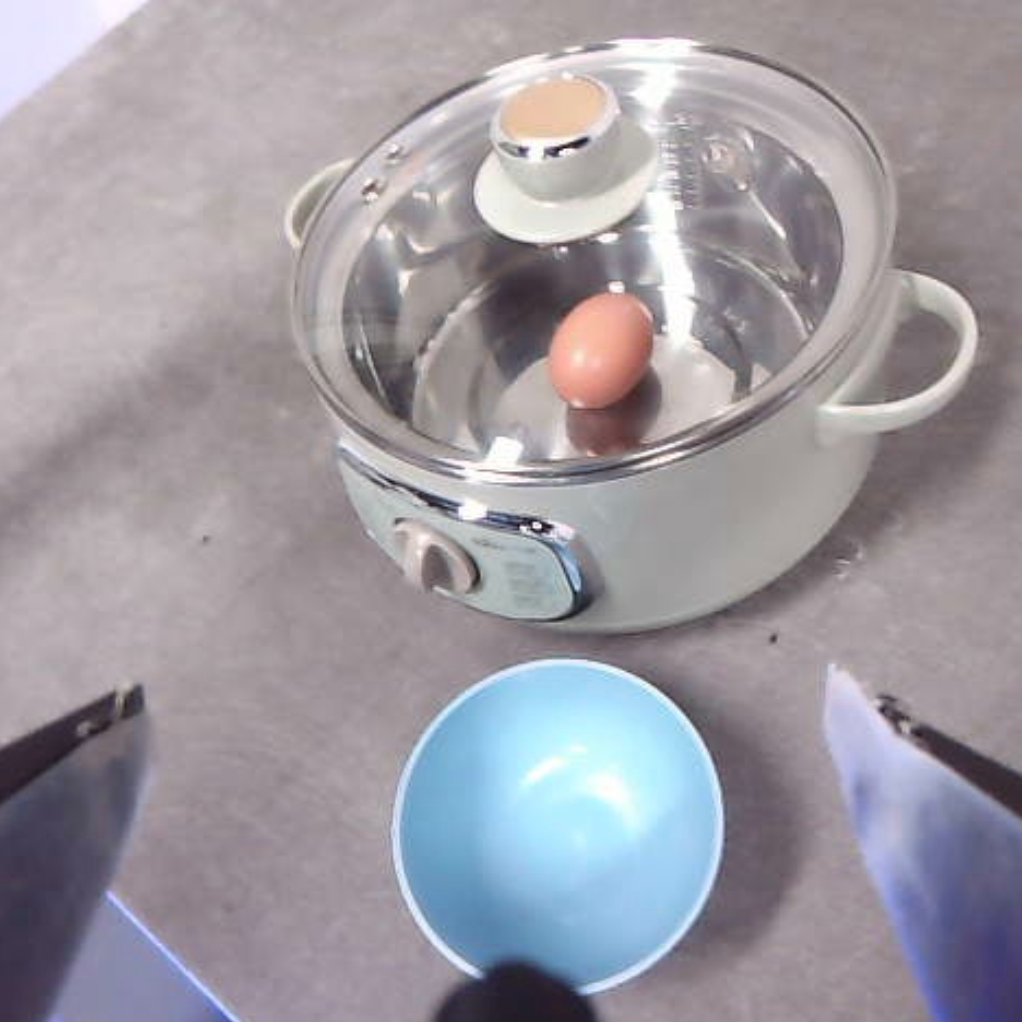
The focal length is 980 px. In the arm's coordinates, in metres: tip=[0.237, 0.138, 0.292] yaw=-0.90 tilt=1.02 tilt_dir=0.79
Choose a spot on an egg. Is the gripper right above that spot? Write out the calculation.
Egg: pixel (603, 348)
Spot straight below the gripper: below the image
Offset right in the image ≈ 0.013 m
Offset up in the image ≈ 0.258 m
Image right, in the arm's axes = (cos(yaw), sin(yaw)) = (cos(-0.90), sin(-0.90)) = (0.622, -0.783)
Image up, in the arm's axes = (-sin(yaw), cos(yaw)) = (0.783, 0.622)
Move = offset right × image right + offset up × image up = 0.013 × (0.622, -0.783) + 0.258 × (0.783, 0.622) = (0.210, 0.150) m
Target = tip + move = (0.237, 0.138) + (0.210, 0.150) = (0.447, 0.288) m
Distance to move = √(0.210² + 0.150²) = 0.258 m
Lined up (within 0.02 m)? 0.258 ≥ 0.02, so no
